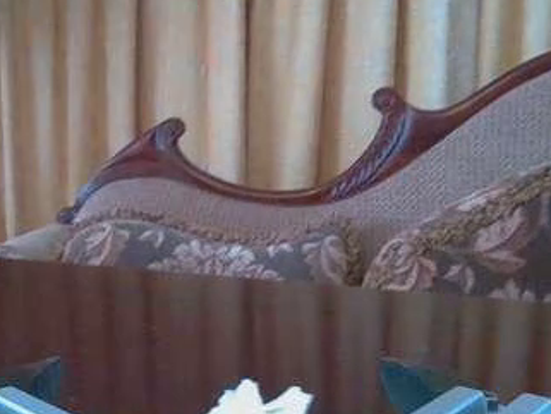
Find the distance between the spot at pixel (x=2, y=55) and the spot at pixel (x=201, y=93).
Options: 0.40 meters | 0.79 meters
-> 0.79 meters
Measure the straight-line distance from the spot at pixel (x=433, y=79) to the spot at pixel (x=476, y=344).
Options: 3.63 meters | 1.80 meters | 7.34 meters | 0.89 meters
-> 1.80 meters
distance camera the spot at pixel (x=201, y=93)
Options: 4.80 meters | 2.35 meters | 1.15 meters | 0.56 meters
-> 2.35 meters
The spot at pixel (x=503, y=4) vs the spot at pixel (x=488, y=358): is the first one farther from the camera?
Options: No | Yes
-> Yes
How much distance lies between the spot at pixel (x=503, y=4) and the spot at pixel (x=488, y=358), point to point?
Options: 0.97 meters | 1.94 meters
-> 1.94 meters
Which of the spot at pixel (x=433, y=79) and the spot at pixel (x=476, y=344) is at the front, depth-wise?
Options: the spot at pixel (x=476, y=344) | the spot at pixel (x=433, y=79)
-> the spot at pixel (x=476, y=344)
